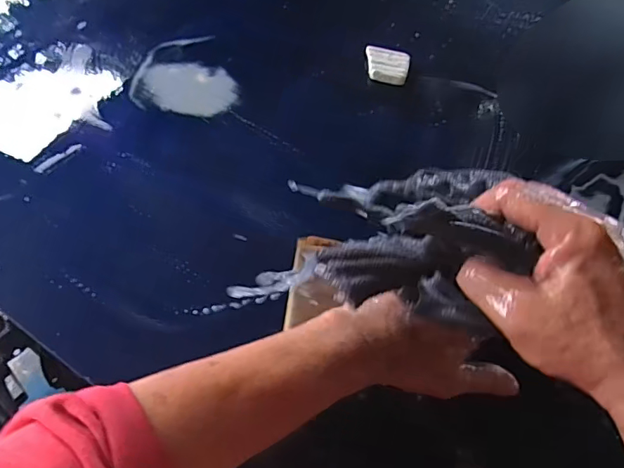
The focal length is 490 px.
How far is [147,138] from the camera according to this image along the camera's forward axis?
53.6 cm

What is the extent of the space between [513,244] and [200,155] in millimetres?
355

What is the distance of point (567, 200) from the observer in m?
0.294

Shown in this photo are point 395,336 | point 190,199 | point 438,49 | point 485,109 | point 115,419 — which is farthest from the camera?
point 438,49

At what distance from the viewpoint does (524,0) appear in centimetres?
74.7

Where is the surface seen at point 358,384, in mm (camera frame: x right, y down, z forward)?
(32, 104, 340)

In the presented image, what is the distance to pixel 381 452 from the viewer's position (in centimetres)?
50.7

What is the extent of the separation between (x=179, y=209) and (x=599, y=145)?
0.470 m

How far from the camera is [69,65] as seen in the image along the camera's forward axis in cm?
60.9

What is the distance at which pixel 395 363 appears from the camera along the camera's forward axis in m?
0.349

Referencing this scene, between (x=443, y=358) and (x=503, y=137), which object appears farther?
(x=503, y=137)

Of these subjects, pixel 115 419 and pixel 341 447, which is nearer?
pixel 115 419

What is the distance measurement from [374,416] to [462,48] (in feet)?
1.578

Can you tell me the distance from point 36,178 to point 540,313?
1.606 ft

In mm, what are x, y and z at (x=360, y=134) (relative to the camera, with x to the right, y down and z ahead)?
(53, -108, 534)

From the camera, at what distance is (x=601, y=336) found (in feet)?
0.791

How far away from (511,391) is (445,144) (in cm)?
26.5

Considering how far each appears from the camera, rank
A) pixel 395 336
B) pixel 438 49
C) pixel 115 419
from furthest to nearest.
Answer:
pixel 438 49 → pixel 395 336 → pixel 115 419

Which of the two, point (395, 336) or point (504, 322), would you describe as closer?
point (504, 322)

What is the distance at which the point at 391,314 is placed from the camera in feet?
1.180

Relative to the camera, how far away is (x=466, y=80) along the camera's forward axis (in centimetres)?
60.1

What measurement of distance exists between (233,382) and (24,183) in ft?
1.161

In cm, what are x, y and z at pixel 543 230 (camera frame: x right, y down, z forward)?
(12.5, -0.2, 26.6)
